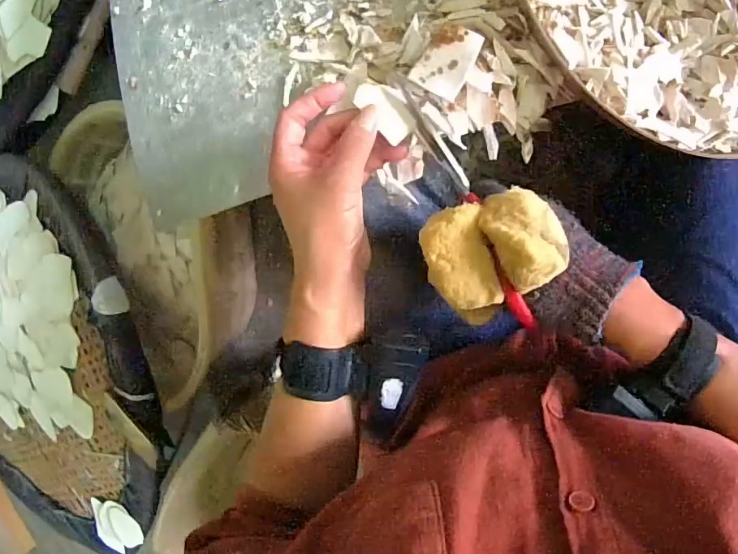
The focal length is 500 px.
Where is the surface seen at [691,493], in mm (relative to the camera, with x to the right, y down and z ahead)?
(141, 102, 177)

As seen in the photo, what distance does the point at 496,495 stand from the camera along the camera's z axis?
0.711ft

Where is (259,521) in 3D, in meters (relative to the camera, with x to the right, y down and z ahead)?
(-0.073, 0.155, 0.289)

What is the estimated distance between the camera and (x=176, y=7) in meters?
0.402

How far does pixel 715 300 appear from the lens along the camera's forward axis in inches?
12.80

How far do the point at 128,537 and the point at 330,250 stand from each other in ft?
3.162

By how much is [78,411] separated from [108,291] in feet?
0.908

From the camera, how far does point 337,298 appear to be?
307 mm

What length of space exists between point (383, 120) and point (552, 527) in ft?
0.841

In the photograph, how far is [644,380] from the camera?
300 mm

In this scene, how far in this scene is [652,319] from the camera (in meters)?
0.262

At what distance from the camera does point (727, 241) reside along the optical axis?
32.6 centimetres

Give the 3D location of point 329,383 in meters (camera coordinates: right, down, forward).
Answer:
(-0.026, 0.067, 0.311)

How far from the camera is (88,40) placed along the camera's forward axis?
2.569 feet

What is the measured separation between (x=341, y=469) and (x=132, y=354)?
655 millimetres

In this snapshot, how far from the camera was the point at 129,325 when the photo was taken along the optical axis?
0.826 metres

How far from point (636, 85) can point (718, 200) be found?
5.06 inches
